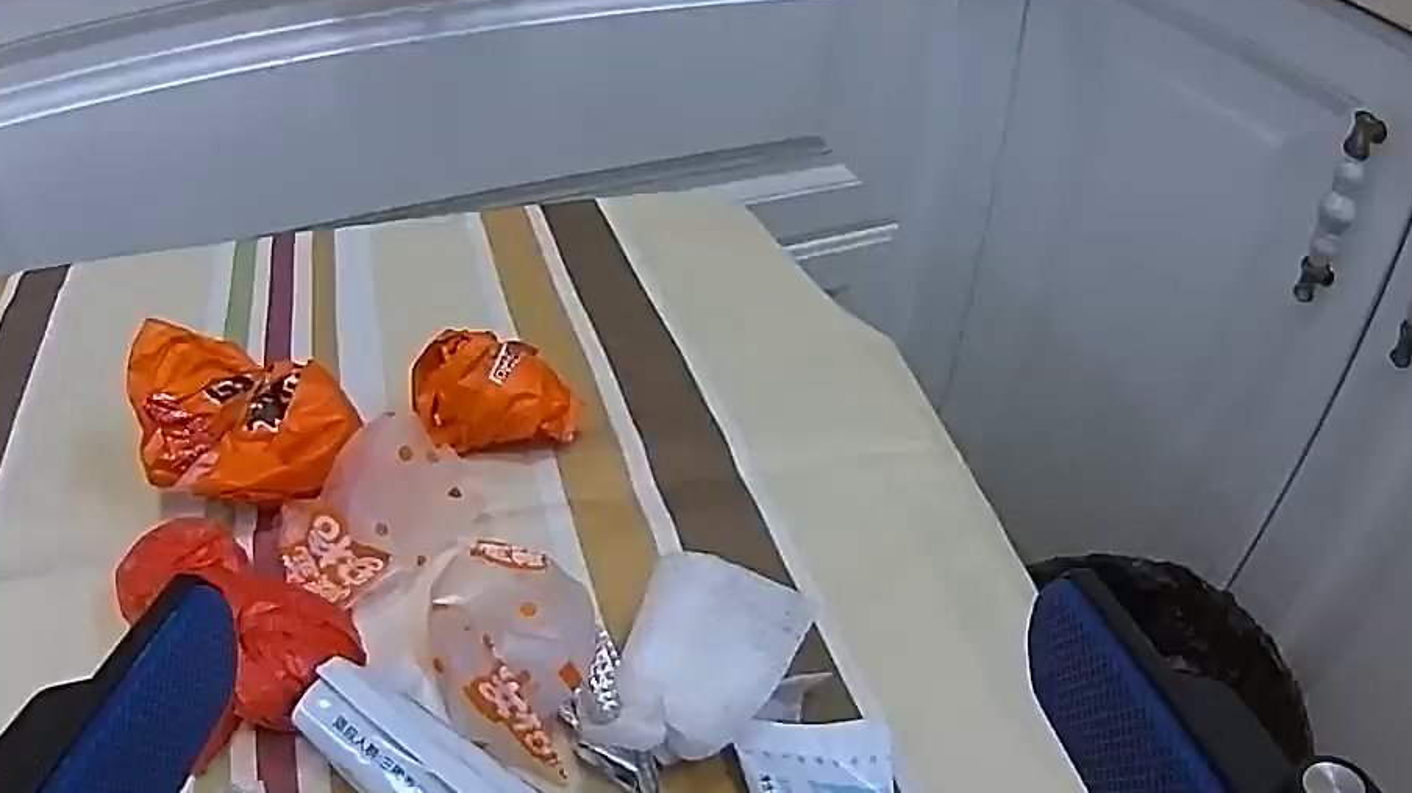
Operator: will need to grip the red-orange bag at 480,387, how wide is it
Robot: 1.5 in
